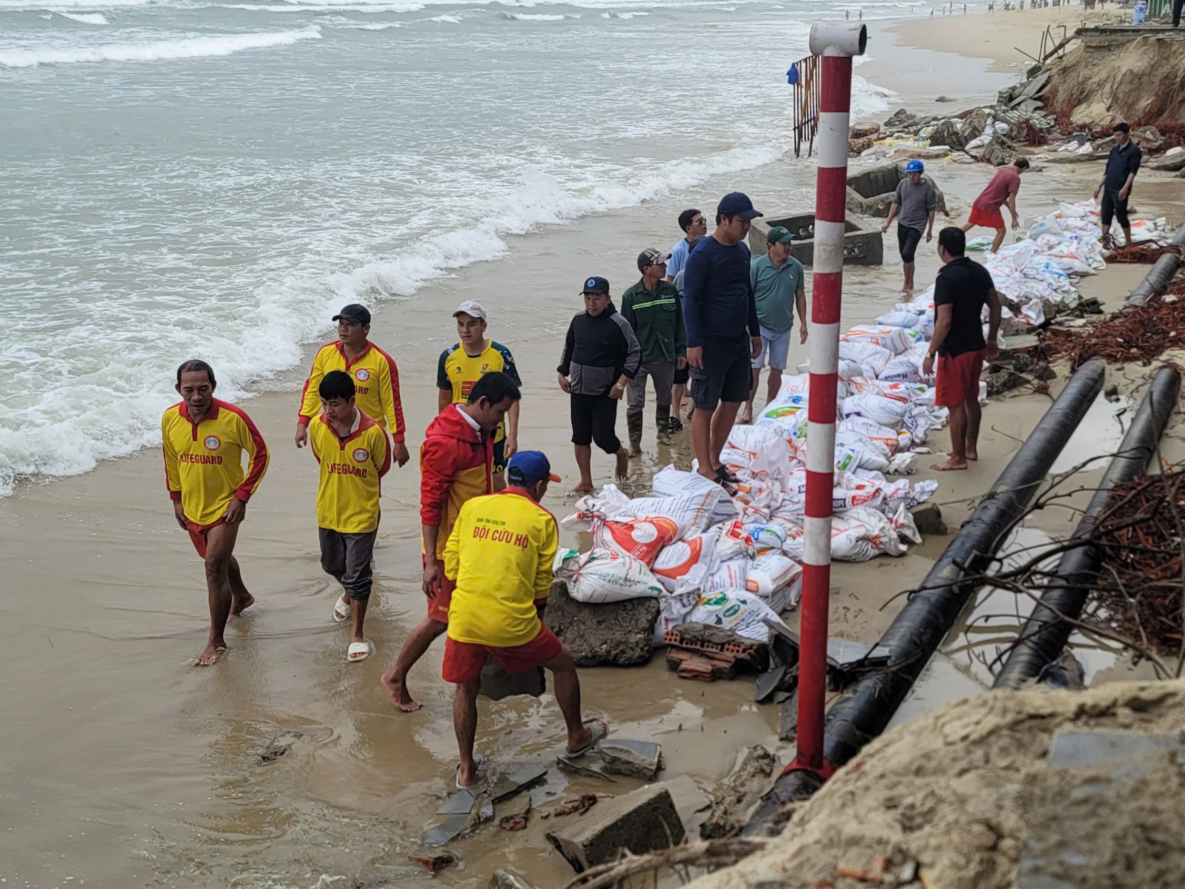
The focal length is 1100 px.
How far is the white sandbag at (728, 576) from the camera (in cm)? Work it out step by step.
Edge pixels: (702, 592), (749, 560)
True span: about 30.5 cm
Apparent span = sqrt((749 - 702)^2 + (592 - 560)^2) = 57 px
Distance from the camera = focal length * true span / apparent span = 1100 * 30.5 / 57 = 588.6 cm
